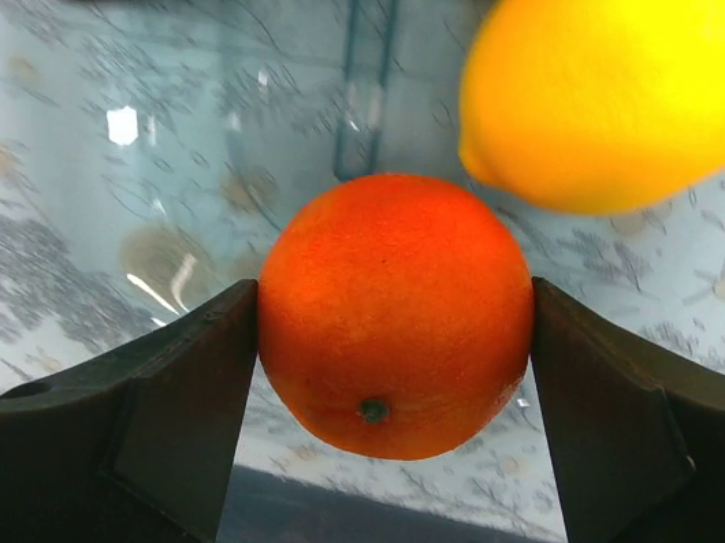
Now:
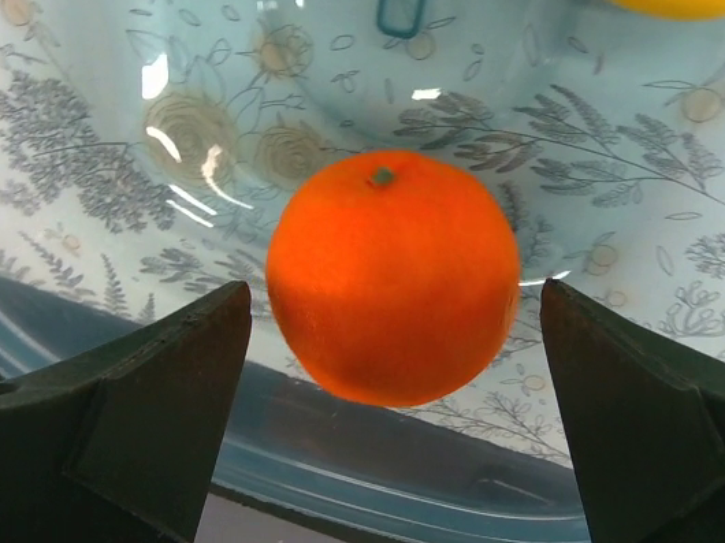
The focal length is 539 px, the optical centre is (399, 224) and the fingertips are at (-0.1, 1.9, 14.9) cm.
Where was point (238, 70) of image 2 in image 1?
[209, 207]
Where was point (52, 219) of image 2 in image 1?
[33, 345]
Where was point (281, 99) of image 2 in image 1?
[250, 230]
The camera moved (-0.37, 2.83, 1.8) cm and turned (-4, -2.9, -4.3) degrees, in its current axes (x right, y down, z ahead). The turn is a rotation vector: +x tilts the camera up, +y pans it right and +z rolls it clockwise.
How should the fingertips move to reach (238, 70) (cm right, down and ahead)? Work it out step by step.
In image 1: (209, 207)
Lens distortion: small
With the camera's turn undone = (209, 207) rotated by (4, 2.9, 4.3) degrees = (241, 157)
Parallax in y = 157 - 70 = 87 px
Pixels from centre = 157 - 224 = -67 px
Depth = (focal length * move down - pixels from centre * move ahead) / parallax = (539 * 2.83 - (-67) * 1.8) / 87 = (1525.37 - (-120.6)) / 87 = 1645.97 / 87 = 18.9 cm
Right of the camera = (x - centre x) * depth / focal length = (238 - 399) * 18.9 / 539 = -5.6 cm
Down from the camera = (y - centre y) * depth / focal length = (70 - 224) * 18.9 / 539 = -5.4 cm
Offset = (right, down, depth) - fingertips = (-5.6, -5.4, 18.9) - (-0.1, 1.9, 14.9) = (-5.5, -7.3, 4.0) cm
Would closing now pinch that exact spot? no
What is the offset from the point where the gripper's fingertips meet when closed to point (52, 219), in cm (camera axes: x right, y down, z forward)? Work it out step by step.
In image 1: (33, 345)
Lens distortion: small
With the camera's turn undone = (33, 345) rotated by (4, 2.9, 4.3) degrees = (69, 277)
Parallax in y = 277 - 219 = 58 px
Pixels from centre = 277 - 224 = 53 px
Depth = (focal length * move down - pixels from centre * move ahead) / parallax = (539 * 2.83 - 53 * 1.8) / 58 = (1525.37 - 95.4) / 58 = 1429.97 / 58 = 24.7 cm
Right of the camera ~ -16.1 cm
Down from the camera ~ -0.2 cm
Offset = (right, down, depth) - fingertips = (-16.1, -0.2, 24.7) - (-0.1, 1.9, 14.9) = (-16.0, -2.1, 9.8) cm
Would closing now pinch that exact spot? no
